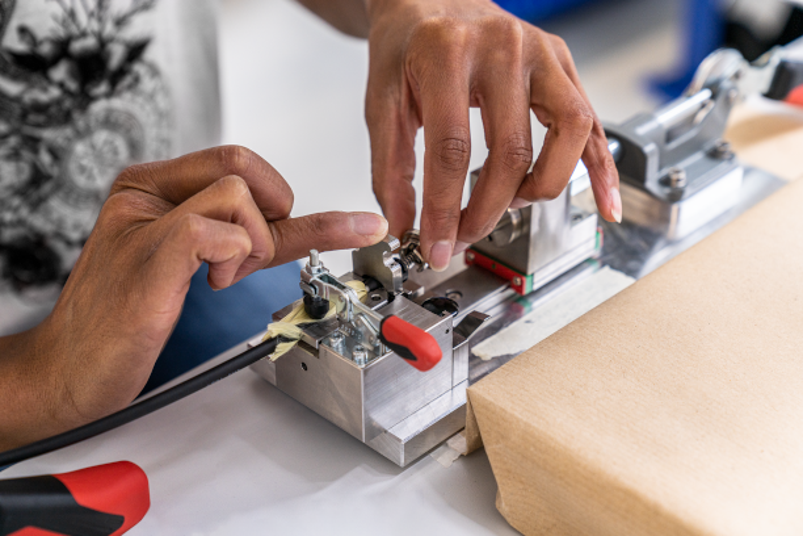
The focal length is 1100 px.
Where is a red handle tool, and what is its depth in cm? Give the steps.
Location: (410, 343)
Edges: (381, 323), (438, 361)
Apparent size = √((438 - 381)² + (361 - 323)²) = 69 px
Actual size ≈ 3.0 cm
Depth = focal length · actual size / apparent size = 1100 · 3.0 / 69 = 47.8 cm
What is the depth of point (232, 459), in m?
0.53
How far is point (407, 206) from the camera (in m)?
0.63
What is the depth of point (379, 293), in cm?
55.4
